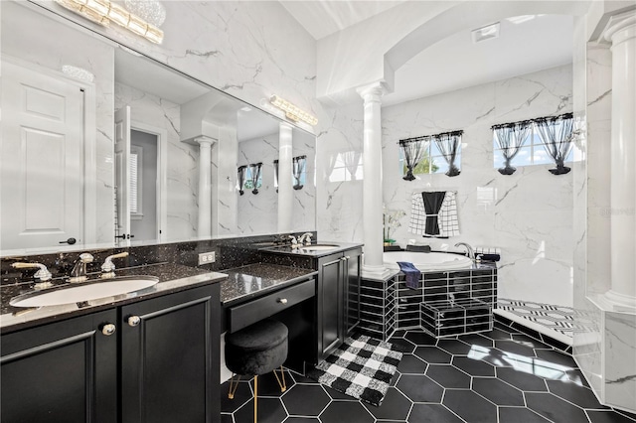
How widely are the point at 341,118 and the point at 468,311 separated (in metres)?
2.59

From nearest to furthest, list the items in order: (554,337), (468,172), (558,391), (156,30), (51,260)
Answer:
(51,260)
(156,30)
(558,391)
(554,337)
(468,172)

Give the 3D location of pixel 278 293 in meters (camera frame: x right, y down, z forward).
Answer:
(-0.24, 0.50, 1.63)

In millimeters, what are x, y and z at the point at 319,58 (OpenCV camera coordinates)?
(17, -1734, 3025)

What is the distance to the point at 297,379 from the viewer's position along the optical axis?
1953 mm

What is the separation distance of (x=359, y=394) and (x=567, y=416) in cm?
123

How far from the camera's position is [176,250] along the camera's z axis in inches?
65.1

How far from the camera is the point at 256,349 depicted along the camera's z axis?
4.64 feet

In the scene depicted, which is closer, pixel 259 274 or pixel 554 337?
pixel 259 274

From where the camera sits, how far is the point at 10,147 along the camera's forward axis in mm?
1074

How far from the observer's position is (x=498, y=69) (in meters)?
3.59

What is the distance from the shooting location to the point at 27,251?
1.13 meters

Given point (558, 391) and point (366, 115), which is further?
point (366, 115)

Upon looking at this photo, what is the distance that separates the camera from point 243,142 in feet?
7.29

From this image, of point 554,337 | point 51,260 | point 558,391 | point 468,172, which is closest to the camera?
point 51,260

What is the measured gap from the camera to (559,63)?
3.47m

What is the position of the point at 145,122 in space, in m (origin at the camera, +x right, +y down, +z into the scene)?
(-0.99, -0.51, 1.54)

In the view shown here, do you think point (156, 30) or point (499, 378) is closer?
point (156, 30)

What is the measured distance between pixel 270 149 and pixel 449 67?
2753mm

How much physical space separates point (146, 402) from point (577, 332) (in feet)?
9.50

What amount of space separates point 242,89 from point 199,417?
6.97 ft

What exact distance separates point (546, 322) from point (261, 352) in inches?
124

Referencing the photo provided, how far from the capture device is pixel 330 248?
8.10 feet
